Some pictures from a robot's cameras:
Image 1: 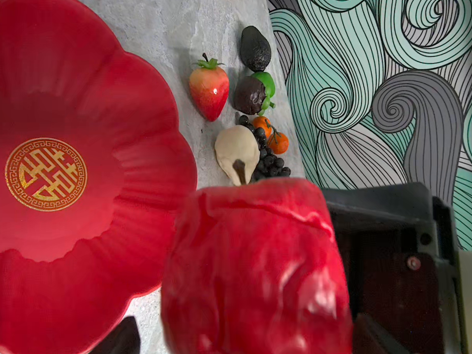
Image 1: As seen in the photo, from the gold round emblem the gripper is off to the right.
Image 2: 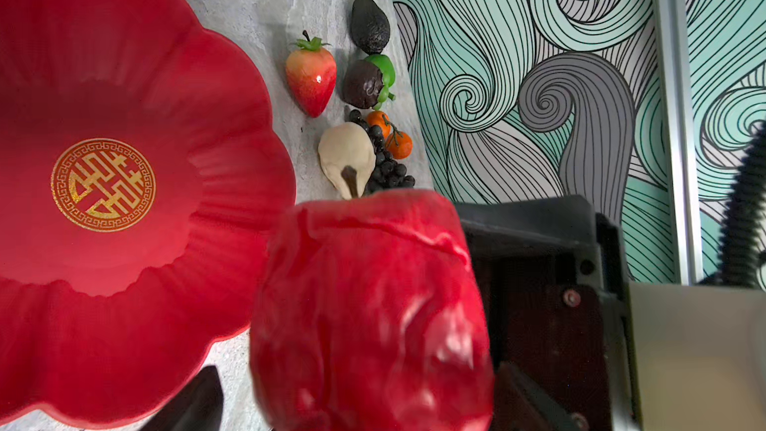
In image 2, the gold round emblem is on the left.
